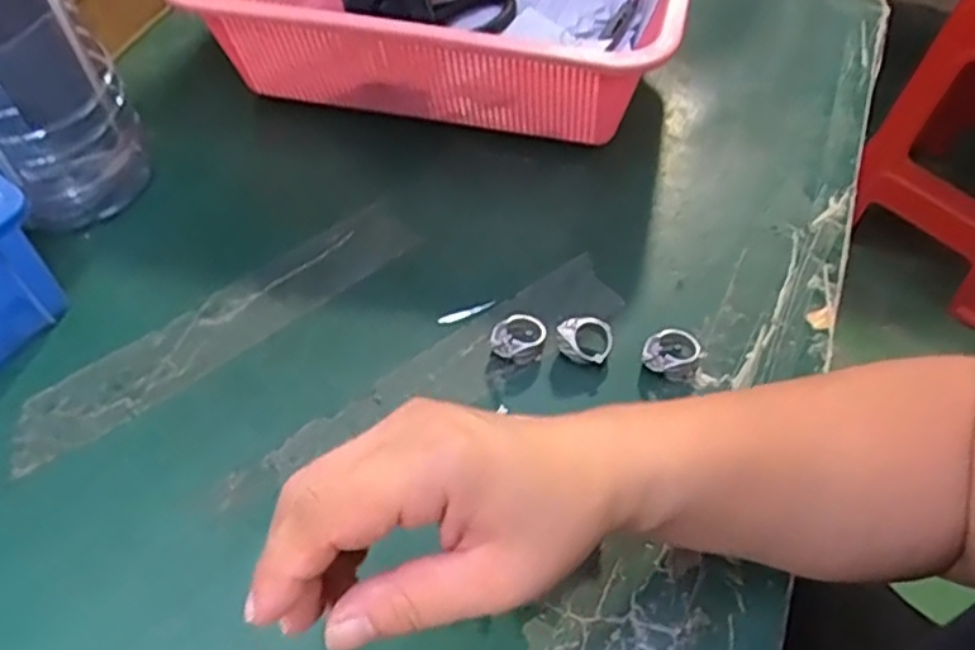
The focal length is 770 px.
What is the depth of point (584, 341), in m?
0.384
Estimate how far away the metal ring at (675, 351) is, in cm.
39.9
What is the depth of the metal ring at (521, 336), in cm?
39.7
